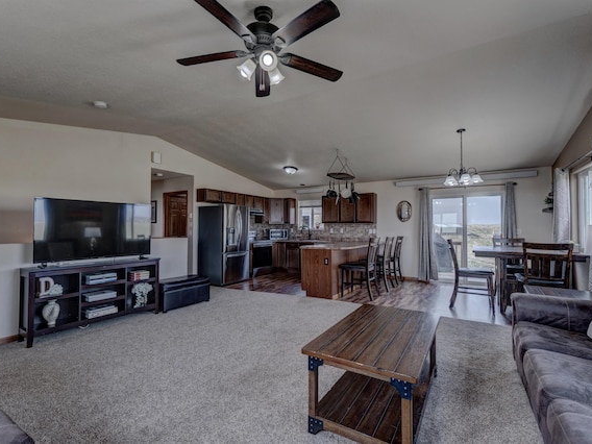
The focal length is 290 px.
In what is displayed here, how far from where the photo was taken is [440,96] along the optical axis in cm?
339

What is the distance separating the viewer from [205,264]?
6.05 metres

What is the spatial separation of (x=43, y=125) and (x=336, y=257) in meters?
4.52

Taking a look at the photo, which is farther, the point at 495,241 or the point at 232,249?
the point at 232,249

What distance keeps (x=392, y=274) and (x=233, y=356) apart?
4.81 meters

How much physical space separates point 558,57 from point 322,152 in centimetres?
335

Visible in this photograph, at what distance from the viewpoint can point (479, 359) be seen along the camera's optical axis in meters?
2.60

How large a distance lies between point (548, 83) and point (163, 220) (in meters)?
6.92

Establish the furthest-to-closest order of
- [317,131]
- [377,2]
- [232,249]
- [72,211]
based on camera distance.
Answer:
[232,249]
[317,131]
[72,211]
[377,2]

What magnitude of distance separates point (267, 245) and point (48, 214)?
4.64 m

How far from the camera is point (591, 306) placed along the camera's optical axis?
6.95ft

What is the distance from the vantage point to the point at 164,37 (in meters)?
2.43

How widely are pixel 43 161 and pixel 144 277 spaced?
199 centimetres

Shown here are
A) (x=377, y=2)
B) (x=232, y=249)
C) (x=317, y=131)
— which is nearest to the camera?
(x=377, y=2)

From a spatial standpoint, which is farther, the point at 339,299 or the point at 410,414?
the point at 339,299

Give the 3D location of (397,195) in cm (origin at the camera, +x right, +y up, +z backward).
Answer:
(234, 61, -670)

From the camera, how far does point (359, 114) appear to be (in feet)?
13.0

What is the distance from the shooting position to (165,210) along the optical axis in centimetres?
661

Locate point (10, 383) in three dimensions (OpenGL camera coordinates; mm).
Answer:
(-2197, -1243, -2329)

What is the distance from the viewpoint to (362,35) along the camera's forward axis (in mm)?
2426

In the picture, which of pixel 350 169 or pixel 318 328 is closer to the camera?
pixel 318 328

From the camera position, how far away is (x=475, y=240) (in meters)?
6.01

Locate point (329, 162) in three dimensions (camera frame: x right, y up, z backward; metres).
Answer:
(0.68, 1.20, -5.87)
